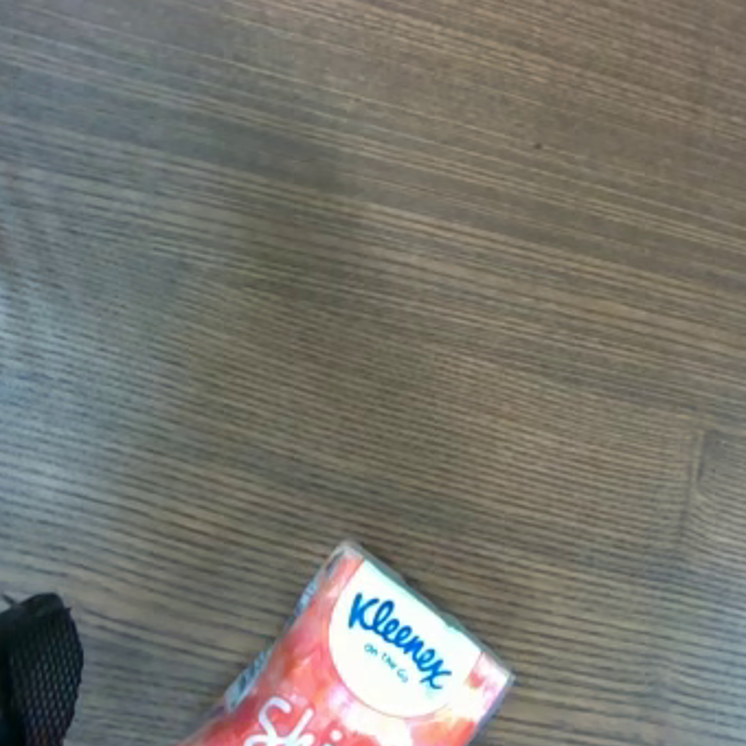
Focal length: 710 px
[request] Give the lateral move that would center the gripper on the red packet seen at x=369, y=696. Answer in millimetres.
[reply] left 14 millimeters
[request] How far does the hand need to go straight ahead to be even with the red packet seen at x=369, y=696?
[A] 30 millimeters [B] 41 millimeters [C] 21 millimeters [D] 15 millimeters
[reply] B
[request] In the gripper frame, how far must I translate up or down so I'm aligned with the red packet seen at x=369, y=696?
[A] down 62 millimeters [B] up 62 millimeters
[reply] A
